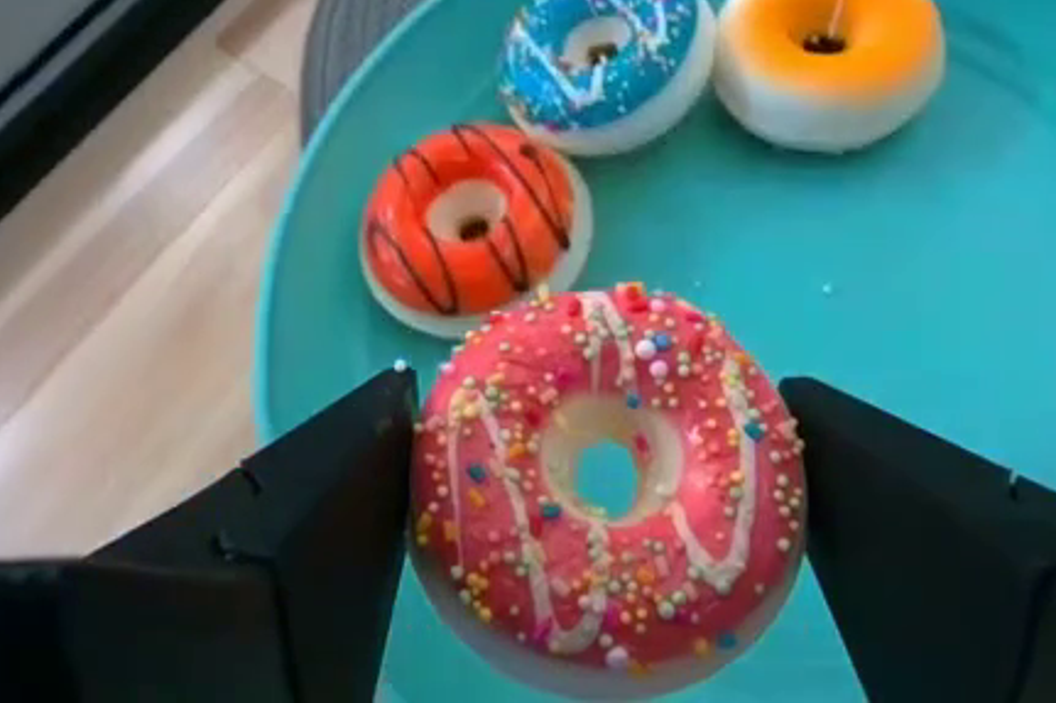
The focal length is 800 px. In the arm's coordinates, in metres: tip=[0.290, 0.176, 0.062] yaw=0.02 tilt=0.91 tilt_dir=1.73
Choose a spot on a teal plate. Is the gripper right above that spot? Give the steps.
Teal plate: at (1027, 273)
Going straight down, the gripper lands at: (610, 407)
Error right in the image ≈ 0.081 m
Error up in the image ≈ 0.040 m
Image right, in the arm's axes = (cos(yaw), sin(yaw)) = (cos(0.02), sin(0.02)) = (1.000, 0.020)
Image up, in the arm's axes = (-sin(yaw), cos(yaw)) = (-0.020, 1.000)
Move = error right × image right + error up × image up = 0.081 × (1.000, 0.020) + 0.040 × (-0.020, 1.000) = (0.080, 0.042) m
Target = tip + move = (0.290, 0.176) + (0.080, 0.042) = (0.370, 0.218) m
Distance to move = √(0.080² + 0.042²) = 0.090 m
Lined up (within 0.02 m)? 0.090 ≥ 0.02, so no
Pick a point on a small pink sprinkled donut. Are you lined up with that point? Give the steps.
Small pink sprinkled donut: at (608, 606)
Going straight down, the gripper lands at: (610, 407)
Error right in the image ≈ 0.000 m
Error up in the image ≈ -0.028 m
Image right, in the arm's axes = (cos(yaw), sin(yaw)) = (cos(0.02), sin(0.02)) = (1.000, 0.020)
Image up, in the arm's axes = (-sin(yaw), cos(yaw)) = (-0.020, 1.000)
Move = error right × image right + error up × image up = 0.000 × (1.000, 0.020) + (-0.028) × (-0.020, 1.000) = (0.001, -0.028) m
Target = tip + move = (0.290, 0.176) + (0.001, -0.028) = (0.291, 0.148) m
Distance to move = √(0.001² + (-0.028)²) = 0.028 m
Lined up (within 0.02 m)? 0.028 ≥ 0.02, so no
